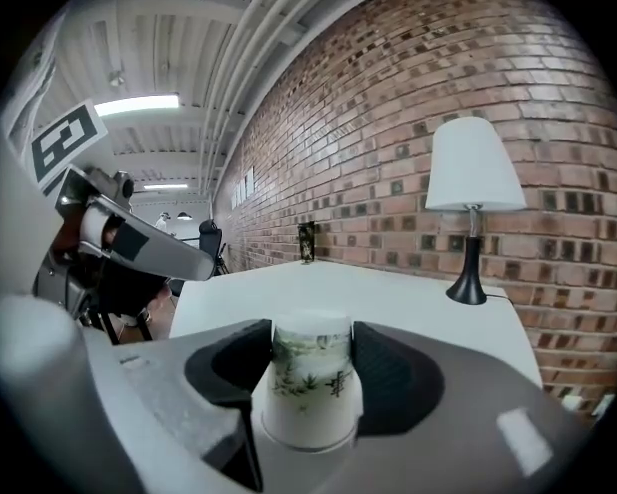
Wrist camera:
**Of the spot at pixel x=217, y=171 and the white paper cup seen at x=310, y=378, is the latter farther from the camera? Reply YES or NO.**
NO

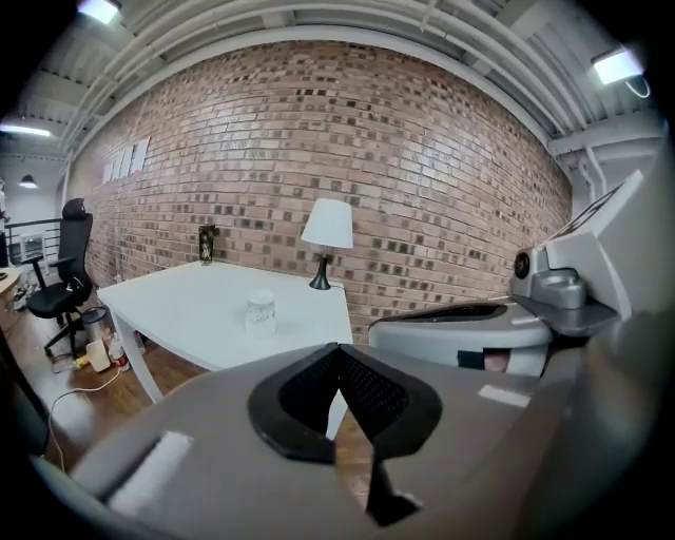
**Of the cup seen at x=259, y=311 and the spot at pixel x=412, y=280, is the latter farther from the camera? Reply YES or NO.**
YES

